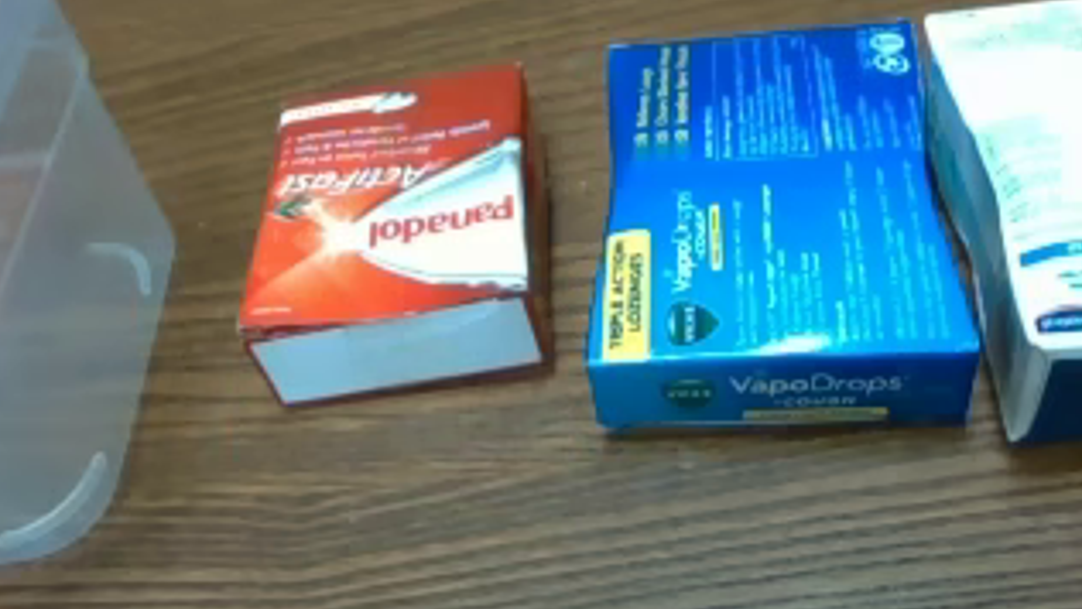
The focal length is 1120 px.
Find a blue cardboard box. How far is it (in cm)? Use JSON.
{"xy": [778, 299], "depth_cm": 24.0}
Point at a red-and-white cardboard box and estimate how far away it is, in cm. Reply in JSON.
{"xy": [398, 271], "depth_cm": 26.7}
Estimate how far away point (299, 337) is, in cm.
26.3
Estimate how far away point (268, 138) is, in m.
0.357
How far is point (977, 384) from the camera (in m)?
0.253
